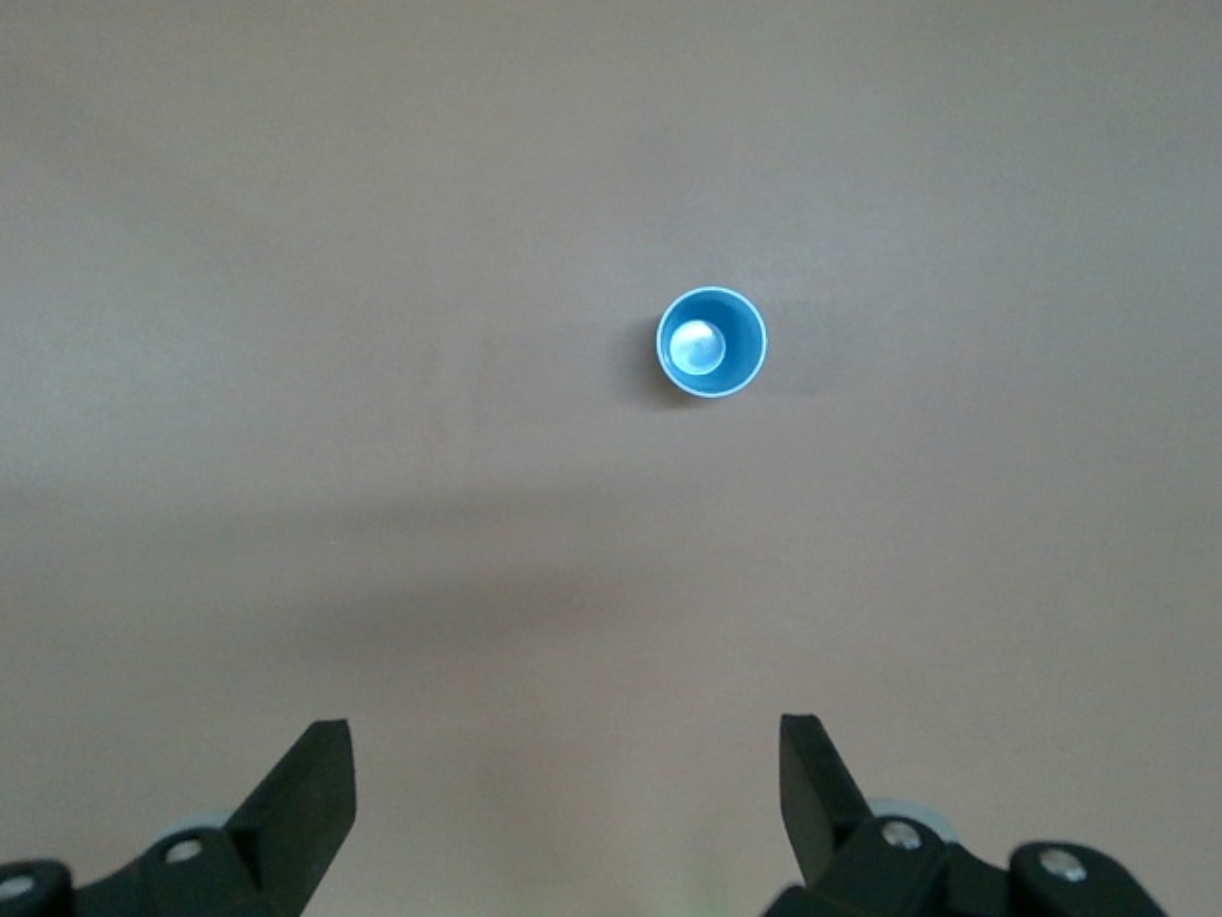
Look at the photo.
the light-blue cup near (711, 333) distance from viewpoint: 62.8 cm
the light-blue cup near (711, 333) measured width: 8.8 cm
